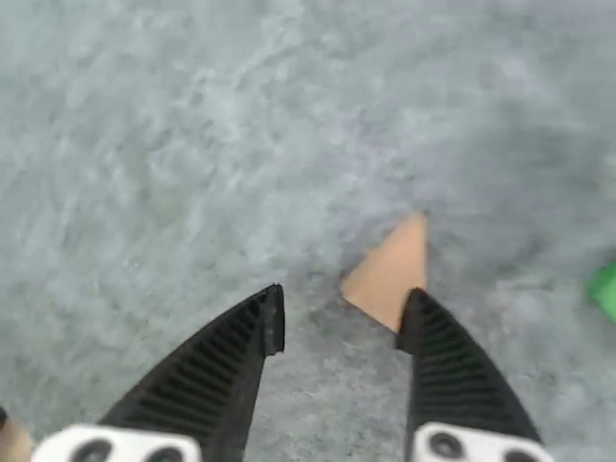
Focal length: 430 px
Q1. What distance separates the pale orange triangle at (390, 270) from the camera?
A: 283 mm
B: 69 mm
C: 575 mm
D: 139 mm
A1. D

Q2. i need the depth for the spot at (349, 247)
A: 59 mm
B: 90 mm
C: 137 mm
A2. C

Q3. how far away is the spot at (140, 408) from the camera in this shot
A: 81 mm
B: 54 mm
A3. A

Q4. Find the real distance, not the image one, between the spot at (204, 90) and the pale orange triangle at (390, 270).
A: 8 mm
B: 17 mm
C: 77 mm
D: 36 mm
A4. C

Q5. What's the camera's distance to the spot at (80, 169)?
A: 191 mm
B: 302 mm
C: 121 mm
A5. C

